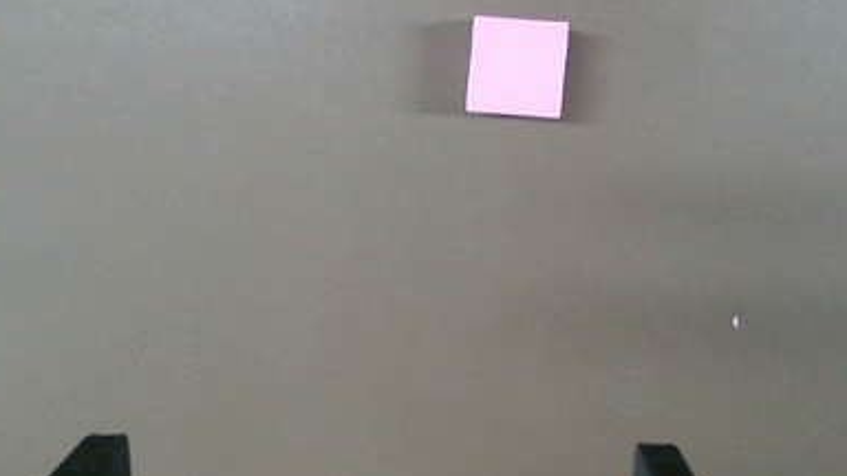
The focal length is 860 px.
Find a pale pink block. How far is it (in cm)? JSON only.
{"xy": [515, 53], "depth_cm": 53.7}
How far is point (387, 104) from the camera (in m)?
0.606
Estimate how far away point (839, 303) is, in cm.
61.2
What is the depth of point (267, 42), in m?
0.603
